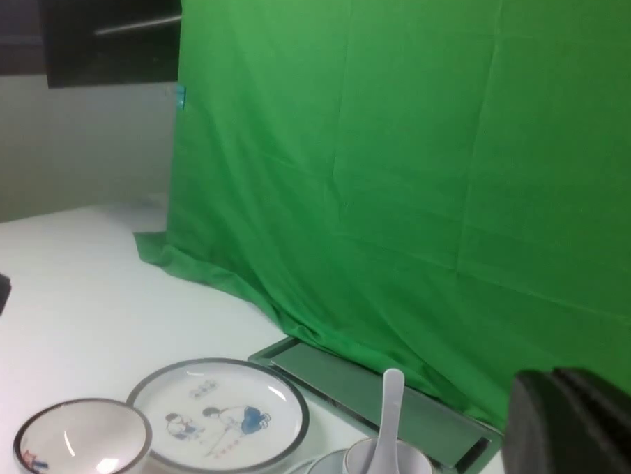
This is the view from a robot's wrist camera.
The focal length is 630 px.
* **sensor-to-point 222,316 distance (inches):** 34
* **point 222,316 ↔ point 67,98 distance (inches):** 47
* **camera depth of point 53,69 (inches):** 49
* **point 563,430–point 459,165 distance (inches):** 24
* **depth to point 459,165 (inches):** 27
* **proximity winner point 515,353 vs point 67,98:** point 515,353
